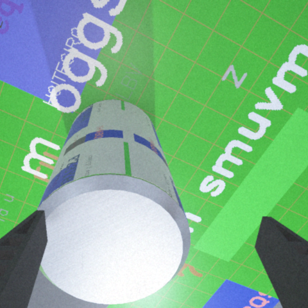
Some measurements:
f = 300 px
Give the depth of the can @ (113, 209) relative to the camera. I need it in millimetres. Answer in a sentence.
In camera coordinates, the can @ (113, 209) has a depth of 111 mm.
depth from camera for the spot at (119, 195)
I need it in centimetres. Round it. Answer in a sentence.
Seen from the camera, the spot at (119, 195) lies at a depth of 11 cm.
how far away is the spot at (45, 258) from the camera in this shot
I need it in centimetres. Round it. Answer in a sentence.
The estimated depth of the spot at (45, 258) from the camera is 12 cm.
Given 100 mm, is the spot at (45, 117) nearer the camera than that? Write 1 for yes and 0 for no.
0
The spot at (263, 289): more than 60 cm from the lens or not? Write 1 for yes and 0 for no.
0
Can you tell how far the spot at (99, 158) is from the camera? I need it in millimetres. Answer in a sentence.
The distance from the camera to the spot at (99, 158) is 123 mm.
